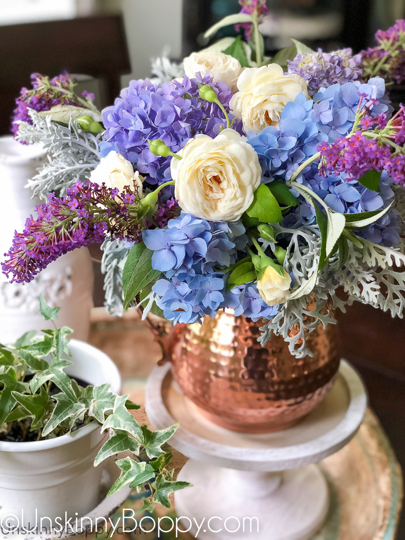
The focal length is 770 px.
Tell me if the white rose seen at (216, 176) would slide into a 30 mm opening without touching the sides. No
closest to cam between the hammered copper vase and the green leaf seen at (137, 272)? green leaf
I want to know how far the green leaf seen at (137, 272) is from the white rose seen at (216, 176). Report lengths in millimeters. Roughly is fine. Digits only. 97
